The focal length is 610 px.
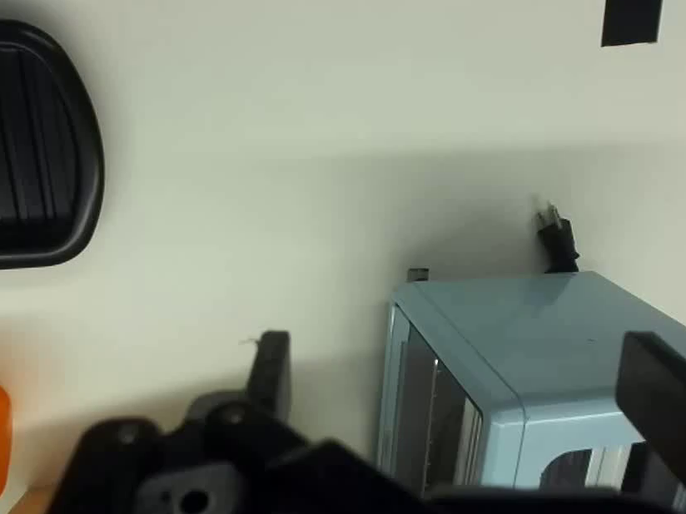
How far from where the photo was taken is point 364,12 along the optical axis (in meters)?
0.424

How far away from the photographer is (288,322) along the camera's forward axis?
1.630 ft

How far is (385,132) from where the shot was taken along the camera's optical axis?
0.459 m

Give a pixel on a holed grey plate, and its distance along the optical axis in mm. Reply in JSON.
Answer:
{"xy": [219, 485], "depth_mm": 113}

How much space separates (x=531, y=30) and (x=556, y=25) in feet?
0.068

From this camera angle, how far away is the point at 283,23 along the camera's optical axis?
0.414 metres

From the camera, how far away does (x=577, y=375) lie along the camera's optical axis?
1.156 ft

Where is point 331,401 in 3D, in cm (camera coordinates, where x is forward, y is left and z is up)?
(53.7, 1.0, -12.8)

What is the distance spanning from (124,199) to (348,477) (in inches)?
14.97

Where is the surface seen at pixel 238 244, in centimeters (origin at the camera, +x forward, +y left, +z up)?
(46.2, 7.9, 1.0)

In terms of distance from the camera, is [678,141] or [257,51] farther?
[678,141]

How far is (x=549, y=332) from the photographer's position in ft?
1.319

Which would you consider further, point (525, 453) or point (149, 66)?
point (149, 66)

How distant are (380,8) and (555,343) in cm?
25.4

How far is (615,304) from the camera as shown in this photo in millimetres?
454

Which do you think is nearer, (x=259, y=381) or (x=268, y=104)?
(x=259, y=381)

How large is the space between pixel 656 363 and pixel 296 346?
1.267ft

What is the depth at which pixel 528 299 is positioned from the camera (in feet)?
1.496
